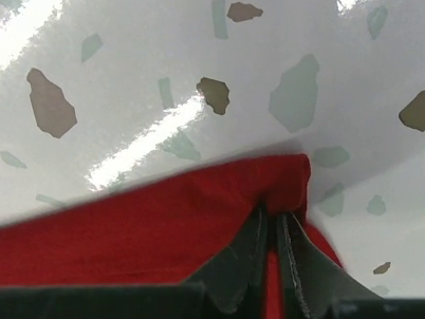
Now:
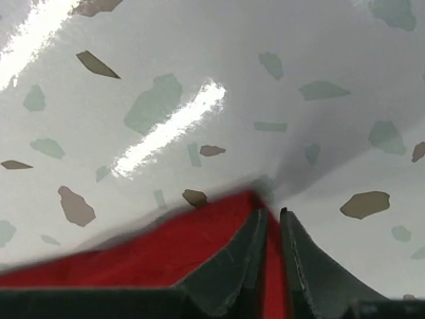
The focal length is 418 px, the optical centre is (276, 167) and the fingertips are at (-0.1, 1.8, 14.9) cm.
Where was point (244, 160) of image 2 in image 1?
[287, 29]
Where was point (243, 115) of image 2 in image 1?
out of view
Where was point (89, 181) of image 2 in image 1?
[71, 60]
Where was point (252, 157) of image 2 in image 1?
[297, 26]
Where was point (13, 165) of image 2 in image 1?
out of view
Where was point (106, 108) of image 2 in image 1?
out of view
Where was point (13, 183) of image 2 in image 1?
out of view
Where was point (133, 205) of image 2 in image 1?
[129, 104]
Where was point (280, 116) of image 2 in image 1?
out of view
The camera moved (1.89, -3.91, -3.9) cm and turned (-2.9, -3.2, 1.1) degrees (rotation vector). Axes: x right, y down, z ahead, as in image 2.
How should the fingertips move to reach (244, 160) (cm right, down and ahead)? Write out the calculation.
In image 1: (287, 29)
Lens distortion: small
Without the rotation = (287, 29) rotated by (2.9, 3.2, -1.1) degrees = (308, 4)
Disparity in y = 4 − 160 = -156 px
Pixels from centre = 4 − 167 = -163 px
Depth = (focal length × move down − pixels from centre × move ahead) / disparity = (418 × (-3.91) − (-163) × (-3.9)) / (-156) = (-1634.38 − 635.7) / (-156) = -2270.08 / (-156) = 14.6 cm
Right of the camera = (x − centre x) × depth / focal length = (244 − 276) × 14.6 / 418 = -1.1 cm
Down from the camera = (y − centre y) × depth / focal length = (160 − 167) × 14.6 / 418 = -0.2 cm
From the fingertips = (right, down, depth) − fingertips = (-1.1, -0.2, 14.6) − (-0.1, 1.8, 14.9) = (-1.0, -2.0, -0.3) cm
Would the fingertips close on that exact spot? maybe
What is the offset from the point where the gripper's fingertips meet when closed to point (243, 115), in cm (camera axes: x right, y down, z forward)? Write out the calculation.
In image 1: out of view, so can't triangulate
Depth by eye ≈ 13.3 cm
Right of the camera = (x − centre x) × depth / focal length = (243 − 276) × 13.3 / 418 = -1.1 cm
Down from the camera = (y − centre y) × depth / focal length = (115 − 167) × 13.3 / 418 = -1.7 cm
From the fingertips = (right, down, depth) − fingertips = (-1.1, -1.7, 13.3) − (-0.1, 1.8, 14.9) = (-1.0, -3.5, -1.6) cm
Would the fingertips close on that exact spot? no
